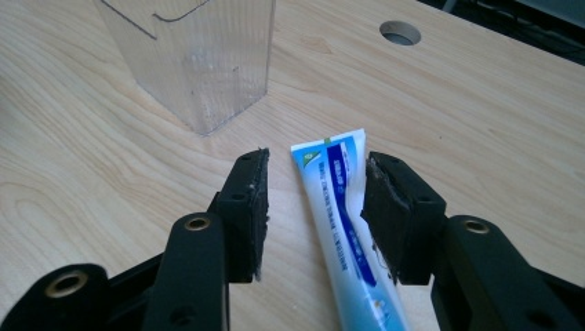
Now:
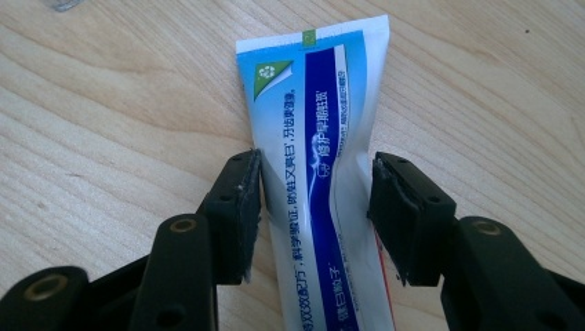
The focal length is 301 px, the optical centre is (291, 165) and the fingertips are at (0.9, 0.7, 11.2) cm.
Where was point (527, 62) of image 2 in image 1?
[444, 151]
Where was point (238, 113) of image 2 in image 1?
[291, 178]
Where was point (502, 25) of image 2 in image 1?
[426, 135]
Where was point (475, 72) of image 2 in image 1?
[417, 156]
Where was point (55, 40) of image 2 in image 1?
[201, 149]
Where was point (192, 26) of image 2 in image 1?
[267, 141]
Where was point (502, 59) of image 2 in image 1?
[430, 150]
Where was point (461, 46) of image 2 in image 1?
[407, 145]
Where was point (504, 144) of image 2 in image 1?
[442, 191]
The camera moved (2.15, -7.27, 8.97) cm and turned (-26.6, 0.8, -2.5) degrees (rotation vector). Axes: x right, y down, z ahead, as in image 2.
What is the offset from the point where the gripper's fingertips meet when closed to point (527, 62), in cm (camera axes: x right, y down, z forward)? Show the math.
Match in image 1: (444, 151)
Lens distortion: small
With the camera's turn undone = (444, 151) rotated by (26.6, -0.8, 2.5) degrees = (463, 5)
Shift in x = 463 - 527 = -64 px
Pixels from centre = 463 - 291 = 172 px
Depth = (focal length · move right - pixels from centre · move ahead) / shift = (301 · 2.15 - 172 · 8.97) / (-64) = (647.15 - 1542.84) / (-64) = -895.69 / (-64) = 14.0 cm
Right of the camera = (x - centre x) · depth / focal length = (527 - 291) · 14.0 / 301 = 11.0 cm
Down from the camera = (y - centre y) · depth / focal length = (62 - 165) · 14.0 / 301 = -4.8 cm
From the fingertips = (right, down, depth) - fingertips = (11.0, -4.8, 14.0) - (0.9, 0.7, 11.2) = (10.1, -5.5, 2.8) cm
Between the fingers? no
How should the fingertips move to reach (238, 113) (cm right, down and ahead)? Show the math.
Match in image 1: (291, 178)
Lens distortion: small
With the camera's turn undone = (291, 178) rotated by (26.6, -0.8, 2.5) degrees = (289, 30)
Shift in y = 30 - 113 = -83 px
Pixels from centre = 30 - 165 = -135 px
Depth = (focal length · move down - pixels from centre · move ahead) / shift = (301 · (-7.27) - (-135) · 8.97) / (-83) = (-2188.27 - (-1210.95)) / (-83) = -977.32 / (-83) = 11.8 cm
Right of the camera = (x - centre x) · depth / focal length = (238 - 291) · 11.8 / 301 = -2.1 cm
Down from the camera = (y - centre y) · depth / focal length = (113 - 165) · 11.8 / 301 = -2.0 cm
From the fingertips = (right, down, depth) - fingertips = (-2.1, -2.0, 11.8) - (0.9, 0.7, 11.2) = (-3.0, -2.7, 0.6) cm
Between the fingers? no
